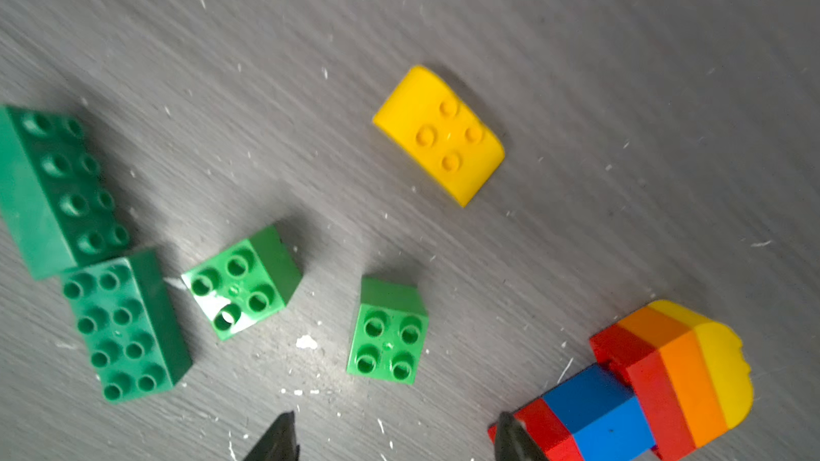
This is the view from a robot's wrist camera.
how much do we translate the arm in the plane perpendicular to the gripper's axis to target the small green lego brick near [244, 284]
left by 6.9cm / up by 0.3cm

How far does the camera sit from the small green studded plastic brick near [393, 323]?
15.0cm

Please report the distance between the lens and the small green lego brick near [244, 284].
14.8cm

